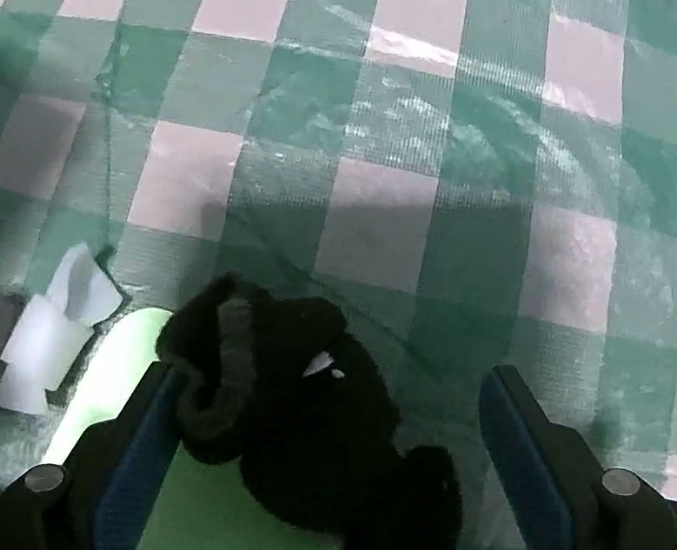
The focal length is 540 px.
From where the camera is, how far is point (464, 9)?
16.1cm

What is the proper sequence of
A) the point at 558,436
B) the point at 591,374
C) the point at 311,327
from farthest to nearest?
the point at 591,374, the point at 311,327, the point at 558,436

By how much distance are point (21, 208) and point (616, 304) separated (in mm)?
188

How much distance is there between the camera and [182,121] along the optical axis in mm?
157

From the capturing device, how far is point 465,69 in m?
0.160

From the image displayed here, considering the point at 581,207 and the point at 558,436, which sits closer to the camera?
the point at 558,436

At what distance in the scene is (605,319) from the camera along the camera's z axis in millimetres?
147

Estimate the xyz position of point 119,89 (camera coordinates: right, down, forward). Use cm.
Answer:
(-7.2, -6.0, 15.8)

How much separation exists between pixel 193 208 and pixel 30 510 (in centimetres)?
10.2

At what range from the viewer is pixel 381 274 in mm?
150

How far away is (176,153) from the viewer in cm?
15.5

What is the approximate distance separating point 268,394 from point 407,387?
5.4cm

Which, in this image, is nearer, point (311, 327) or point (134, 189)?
point (311, 327)

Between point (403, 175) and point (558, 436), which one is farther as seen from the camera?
point (403, 175)

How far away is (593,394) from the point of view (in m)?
0.143

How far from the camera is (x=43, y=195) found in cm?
15.0

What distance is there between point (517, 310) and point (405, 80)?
0.078 metres

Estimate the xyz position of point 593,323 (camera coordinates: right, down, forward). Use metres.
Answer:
(0.076, 0.015, 0.147)

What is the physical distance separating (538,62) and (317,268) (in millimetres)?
100

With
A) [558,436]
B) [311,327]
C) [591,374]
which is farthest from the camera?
[591,374]

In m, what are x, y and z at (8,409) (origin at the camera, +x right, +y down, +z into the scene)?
(-0.098, 0.042, 0.135)

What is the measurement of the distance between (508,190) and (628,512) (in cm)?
10.7

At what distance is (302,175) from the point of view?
6.10 inches
